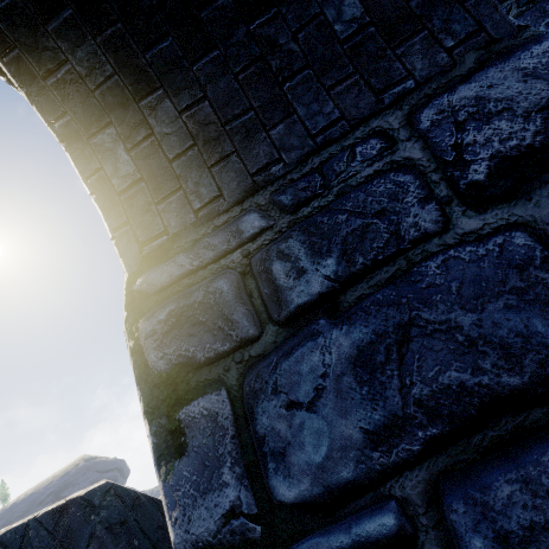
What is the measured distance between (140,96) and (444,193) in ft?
5.19

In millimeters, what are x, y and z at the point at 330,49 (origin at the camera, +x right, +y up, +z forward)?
(267, 1078, 1864)

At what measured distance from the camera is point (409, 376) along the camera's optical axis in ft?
4.34

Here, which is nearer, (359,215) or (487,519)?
(487,519)

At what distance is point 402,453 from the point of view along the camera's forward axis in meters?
1.25

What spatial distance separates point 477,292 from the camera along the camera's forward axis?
1.34 m

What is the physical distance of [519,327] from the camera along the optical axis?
1253 mm

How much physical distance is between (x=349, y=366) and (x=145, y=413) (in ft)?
3.12

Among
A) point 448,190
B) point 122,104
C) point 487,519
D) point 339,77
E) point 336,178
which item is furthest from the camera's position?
point 122,104

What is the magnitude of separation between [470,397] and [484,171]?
0.86 m

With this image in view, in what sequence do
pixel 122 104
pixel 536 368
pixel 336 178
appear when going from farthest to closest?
pixel 122 104 → pixel 336 178 → pixel 536 368

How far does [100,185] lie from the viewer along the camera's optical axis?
209 centimetres

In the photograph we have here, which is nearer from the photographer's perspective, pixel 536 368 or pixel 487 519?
pixel 487 519

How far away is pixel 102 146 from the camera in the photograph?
2.07 metres

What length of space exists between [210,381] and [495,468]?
106cm

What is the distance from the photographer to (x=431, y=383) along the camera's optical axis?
1.29 metres

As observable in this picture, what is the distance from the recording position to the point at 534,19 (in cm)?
342

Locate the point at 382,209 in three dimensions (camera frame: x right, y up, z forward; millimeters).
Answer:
(444, 266, 1571)

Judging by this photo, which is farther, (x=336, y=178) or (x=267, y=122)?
(x=267, y=122)

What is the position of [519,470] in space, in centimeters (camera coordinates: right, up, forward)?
(75, -60, 113)

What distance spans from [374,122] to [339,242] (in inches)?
23.2

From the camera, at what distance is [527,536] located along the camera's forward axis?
1.07 m

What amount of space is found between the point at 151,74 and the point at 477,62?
1541 mm
